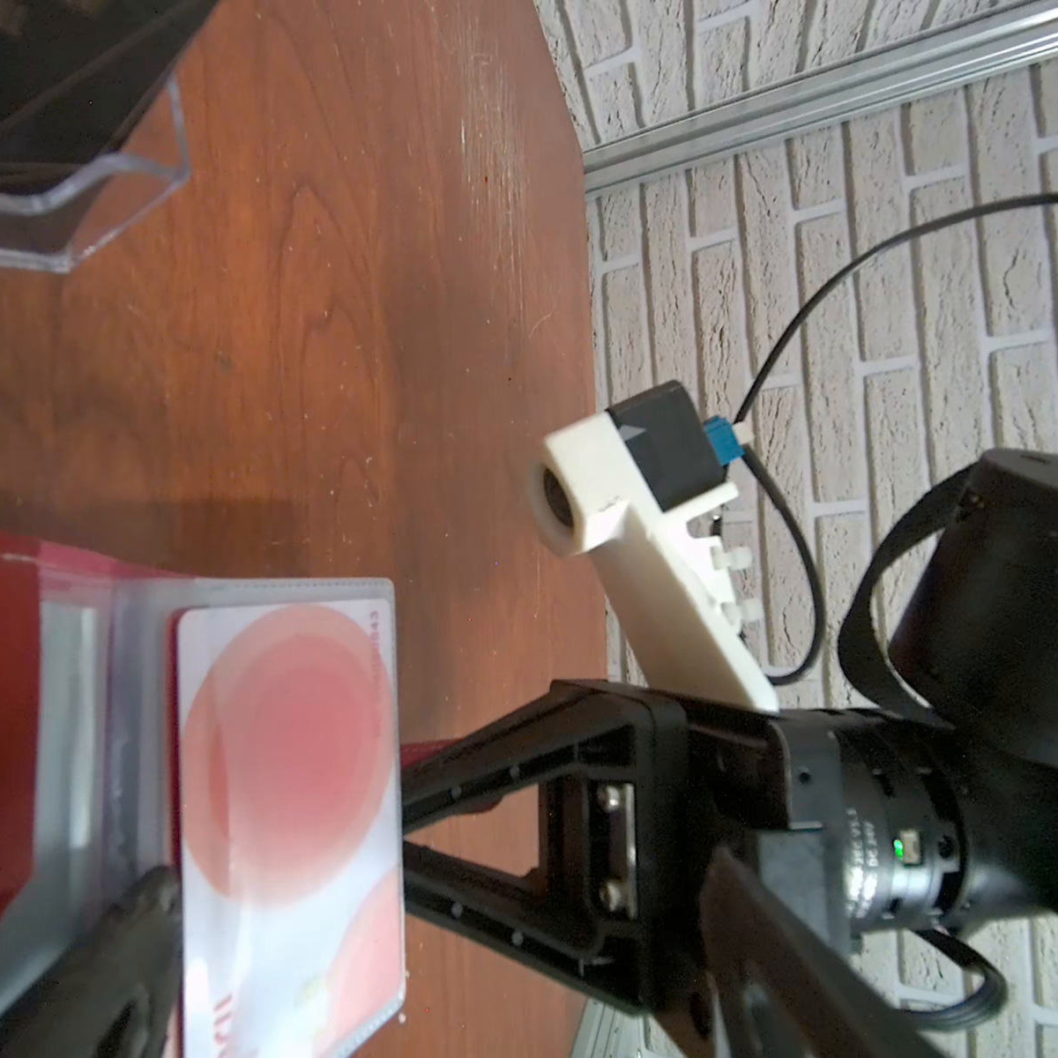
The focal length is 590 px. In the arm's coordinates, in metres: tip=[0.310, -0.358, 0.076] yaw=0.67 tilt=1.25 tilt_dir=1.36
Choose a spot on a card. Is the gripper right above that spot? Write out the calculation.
Card: at (287, 967)
Spot straight below the gripper: (295, 870)
Gap right in the picture ≈ -0.001 m
Gap up in the picture ≈ -0.014 m
Picture right, in the arm's axes = (cos(yaw), sin(yaw)) = (cos(0.67), sin(0.67)) = (0.784, 0.621)
Picture up, in the arm's axes = (-sin(yaw), cos(yaw)) = (-0.621, 0.784)
Move = gap right * picture right + gap up * picture up = -0.001 * (0.784, 0.621) + (-0.014) * (-0.621, 0.784) = (0.008, -0.012) m
Goal = tip + move = (0.310, -0.358) + (0.008, -0.012) = (0.318, -0.370) m
Length of the move = sqrt(0.008^2 + (-0.012)^2) = 0.014 m
Lined up (within 0.02 m)? 0.014 < 0.02, so yes
